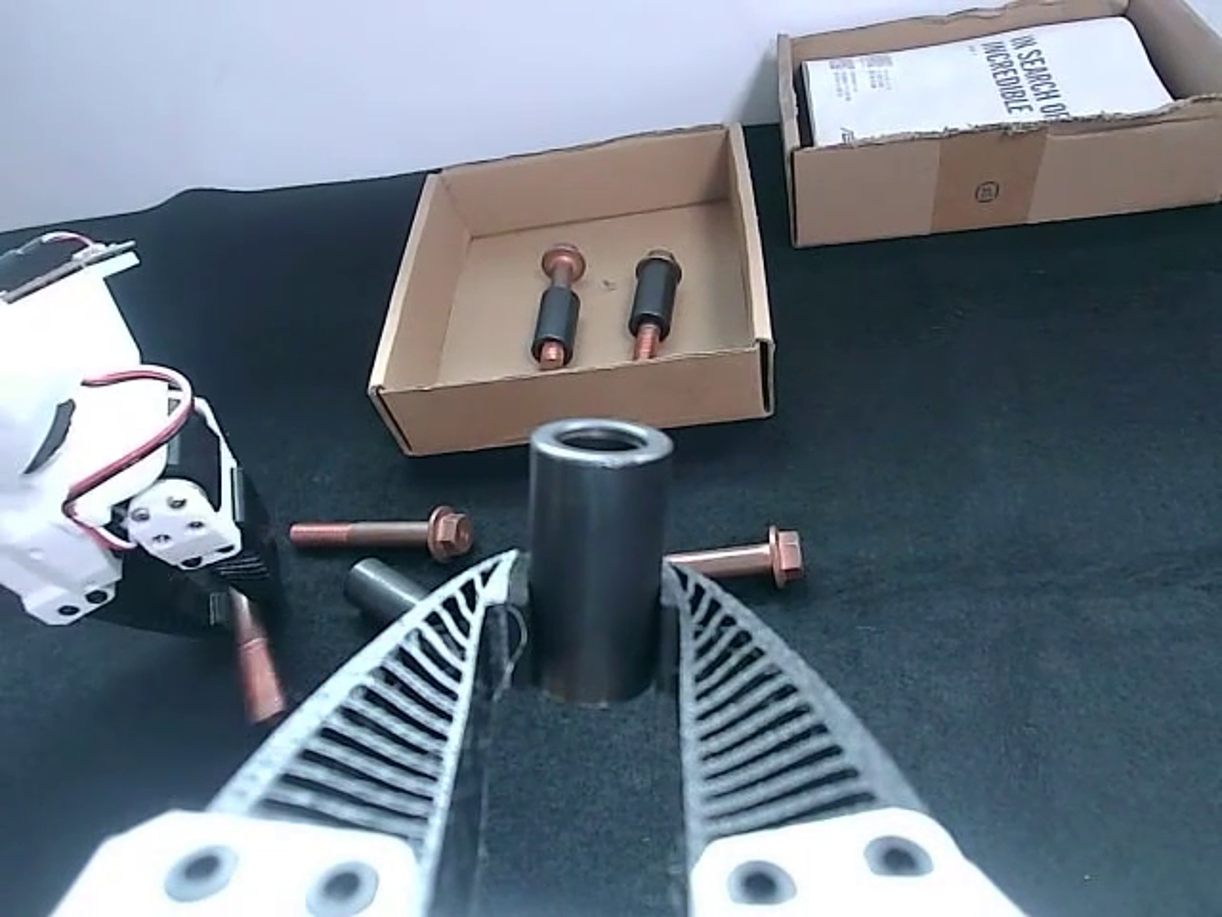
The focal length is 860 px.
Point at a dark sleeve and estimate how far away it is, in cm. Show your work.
Position in the image: (602, 562)
Opposite edges: (531, 561), (661, 561)
Apparent size = 661 - 531 = 130 px
Physical size ≈ 1.9 cm
Distance = focal length × physical size / apparent size = 860 × 1.9 / 130 = 12.6 cm
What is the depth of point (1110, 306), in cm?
34.7
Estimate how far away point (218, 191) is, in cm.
53.9
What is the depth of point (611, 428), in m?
0.131
